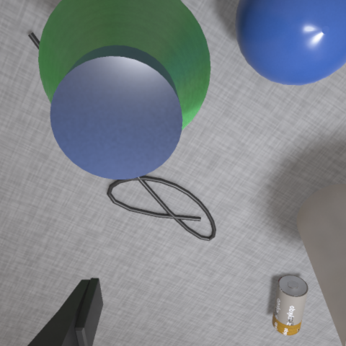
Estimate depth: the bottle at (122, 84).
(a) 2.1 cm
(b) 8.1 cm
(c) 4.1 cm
(b) 8.1 cm

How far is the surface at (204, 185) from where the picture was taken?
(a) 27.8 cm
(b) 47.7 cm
(a) 27.8 cm

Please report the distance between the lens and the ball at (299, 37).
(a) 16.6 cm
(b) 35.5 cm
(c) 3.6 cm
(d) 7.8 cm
(a) 16.6 cm

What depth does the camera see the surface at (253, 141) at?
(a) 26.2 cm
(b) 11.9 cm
(a) 26.2 cm

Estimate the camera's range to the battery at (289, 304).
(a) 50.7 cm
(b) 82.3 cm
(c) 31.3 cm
(c) 31.3 cm

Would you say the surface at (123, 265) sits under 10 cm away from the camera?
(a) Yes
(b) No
(b) No

